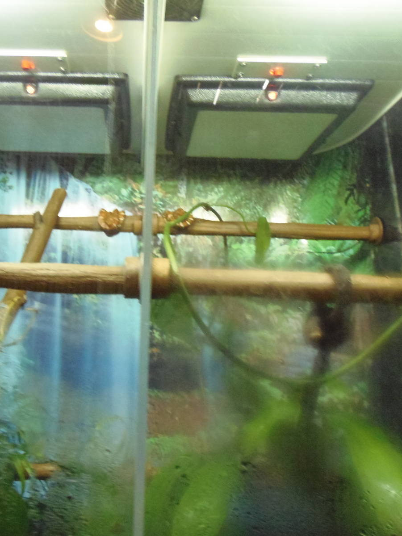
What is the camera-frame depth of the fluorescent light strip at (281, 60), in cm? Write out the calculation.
Edge pixels: (236, 59), (327, 60)
True span across the line of sight ≈ 14.6 cm
Apparent span = √((327 - 236)² + (60 - 59)²) = 91 px
Focal length ≈ 500 px
Distance from the camera = focal length × true span / apparent span = 500 × 14.6 / 91 = 80.2 cm
